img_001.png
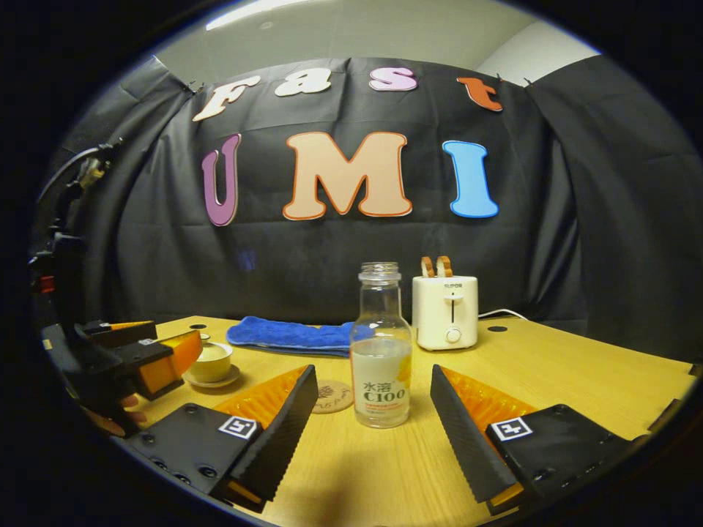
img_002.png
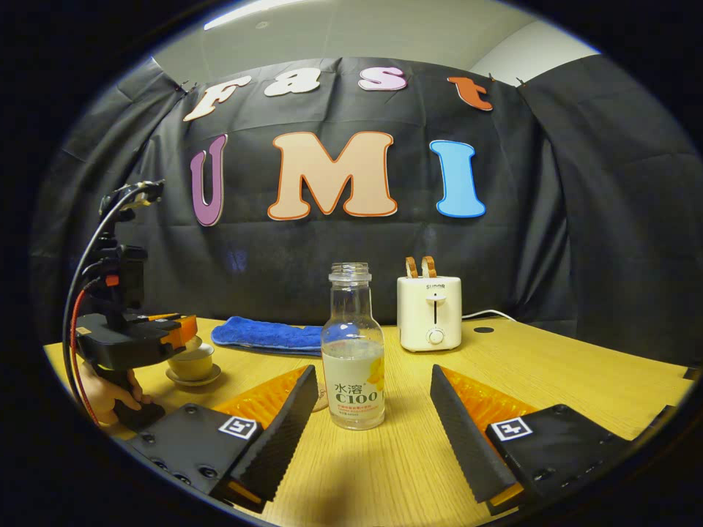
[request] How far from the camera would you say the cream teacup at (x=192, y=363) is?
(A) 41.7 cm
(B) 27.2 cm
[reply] B
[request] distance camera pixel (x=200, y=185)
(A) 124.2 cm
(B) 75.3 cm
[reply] B
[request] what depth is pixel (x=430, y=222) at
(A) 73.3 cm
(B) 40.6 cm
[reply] A
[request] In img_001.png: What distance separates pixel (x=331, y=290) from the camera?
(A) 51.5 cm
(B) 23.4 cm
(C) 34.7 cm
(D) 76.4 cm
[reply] D
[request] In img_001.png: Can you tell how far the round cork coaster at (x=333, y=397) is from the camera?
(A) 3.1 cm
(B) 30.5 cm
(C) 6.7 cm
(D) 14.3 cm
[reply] B
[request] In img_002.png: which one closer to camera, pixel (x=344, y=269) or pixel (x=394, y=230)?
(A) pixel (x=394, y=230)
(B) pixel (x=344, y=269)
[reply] B
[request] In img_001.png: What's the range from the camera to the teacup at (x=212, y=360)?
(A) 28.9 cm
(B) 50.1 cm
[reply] A
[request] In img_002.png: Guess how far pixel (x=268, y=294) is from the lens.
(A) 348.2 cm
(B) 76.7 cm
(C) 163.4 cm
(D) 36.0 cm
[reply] B
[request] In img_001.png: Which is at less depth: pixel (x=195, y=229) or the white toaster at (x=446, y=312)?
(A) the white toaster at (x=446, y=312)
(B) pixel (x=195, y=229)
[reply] A
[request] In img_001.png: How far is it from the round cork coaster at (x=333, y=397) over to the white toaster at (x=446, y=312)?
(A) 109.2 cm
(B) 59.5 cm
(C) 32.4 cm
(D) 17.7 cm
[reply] C
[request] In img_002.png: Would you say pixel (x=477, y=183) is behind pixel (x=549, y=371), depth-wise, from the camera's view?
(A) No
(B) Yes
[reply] B
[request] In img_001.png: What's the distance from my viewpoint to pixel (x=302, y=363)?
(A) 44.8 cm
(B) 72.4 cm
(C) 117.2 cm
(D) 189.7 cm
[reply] A
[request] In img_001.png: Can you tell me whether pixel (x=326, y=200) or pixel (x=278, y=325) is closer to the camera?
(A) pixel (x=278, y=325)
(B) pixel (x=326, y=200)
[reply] A
